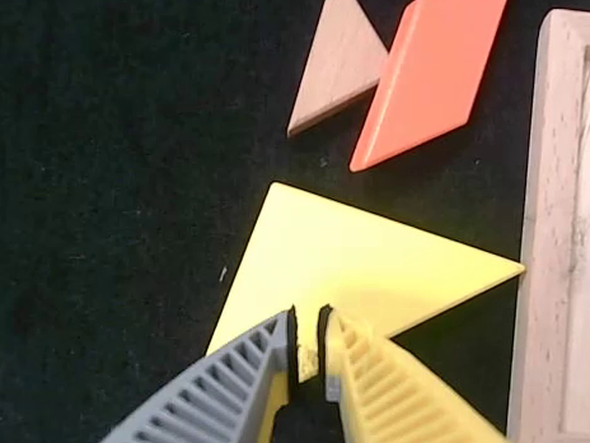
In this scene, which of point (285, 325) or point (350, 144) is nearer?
point (285, 325)

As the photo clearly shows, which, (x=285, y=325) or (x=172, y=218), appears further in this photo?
(x=172, y=218)

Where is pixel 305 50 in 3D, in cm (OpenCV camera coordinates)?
(0.3, -4.8, 16.4)

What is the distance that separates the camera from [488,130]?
0.157 meters

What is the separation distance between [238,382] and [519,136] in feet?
0.336

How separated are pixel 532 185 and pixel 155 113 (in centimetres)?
10.4

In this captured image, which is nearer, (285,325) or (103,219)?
(285,325)

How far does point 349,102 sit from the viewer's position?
0.514 ft

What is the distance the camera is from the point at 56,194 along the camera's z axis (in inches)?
6.28

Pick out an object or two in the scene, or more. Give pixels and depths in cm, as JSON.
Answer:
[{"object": "orange parallelogram", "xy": [435, 63], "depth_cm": 14.9}, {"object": "wooden triangle", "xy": [337, 55], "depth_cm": 15.6}, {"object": "flat yellow triangle", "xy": [352, 266], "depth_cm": 13.9}]

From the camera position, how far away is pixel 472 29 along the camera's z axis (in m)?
0.153

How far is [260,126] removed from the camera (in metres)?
0.160

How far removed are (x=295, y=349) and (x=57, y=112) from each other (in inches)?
3.75

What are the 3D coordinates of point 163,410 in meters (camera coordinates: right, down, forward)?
(-0.022, 0.031, 0.097)

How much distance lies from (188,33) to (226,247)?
6.2cm

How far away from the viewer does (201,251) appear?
6.07 inches

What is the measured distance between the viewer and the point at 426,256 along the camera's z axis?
0.449ft

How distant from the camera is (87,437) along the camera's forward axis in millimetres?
146
